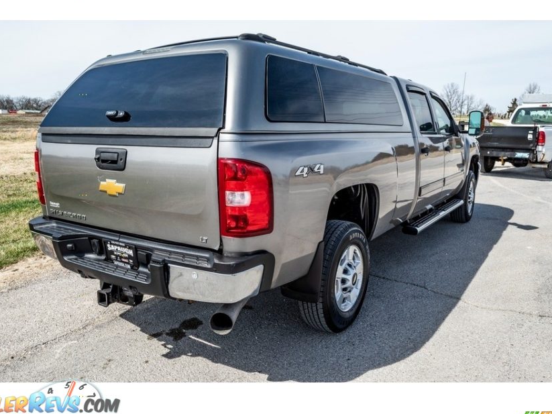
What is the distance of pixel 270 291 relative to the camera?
416 cm

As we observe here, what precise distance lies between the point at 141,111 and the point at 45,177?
1.05 metres

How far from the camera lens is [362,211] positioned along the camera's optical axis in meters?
3.89

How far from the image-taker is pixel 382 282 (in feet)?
14.6

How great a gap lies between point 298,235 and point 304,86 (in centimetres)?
111

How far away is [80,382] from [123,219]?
1074 millimetres

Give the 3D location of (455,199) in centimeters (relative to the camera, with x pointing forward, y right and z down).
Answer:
(663, 274, -11)

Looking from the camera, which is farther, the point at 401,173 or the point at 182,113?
the point at 401,173

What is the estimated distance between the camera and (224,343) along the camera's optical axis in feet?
10.7

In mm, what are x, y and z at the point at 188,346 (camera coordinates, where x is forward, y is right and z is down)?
(3208, -648, 1036)

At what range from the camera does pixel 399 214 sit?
446 cm

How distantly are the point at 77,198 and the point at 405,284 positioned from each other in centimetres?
314

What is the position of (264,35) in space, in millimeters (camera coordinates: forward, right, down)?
(2993, -80, -1192)

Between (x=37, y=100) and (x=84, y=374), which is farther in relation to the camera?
(x=37, y=100)

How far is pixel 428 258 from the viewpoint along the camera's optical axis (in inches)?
205

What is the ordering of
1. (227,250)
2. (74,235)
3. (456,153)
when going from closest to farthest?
(227,250) → (74,235) → (456,153)

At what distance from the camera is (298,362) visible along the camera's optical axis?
3.02m

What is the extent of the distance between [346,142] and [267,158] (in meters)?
1.07

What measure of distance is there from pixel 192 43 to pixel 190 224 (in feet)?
4.12

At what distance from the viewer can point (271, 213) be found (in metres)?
2.55

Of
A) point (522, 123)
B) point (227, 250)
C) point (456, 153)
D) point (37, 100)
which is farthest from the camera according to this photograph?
point (37, 100)

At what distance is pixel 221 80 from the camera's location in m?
2.59

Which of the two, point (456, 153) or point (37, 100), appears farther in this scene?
point (37, 100)
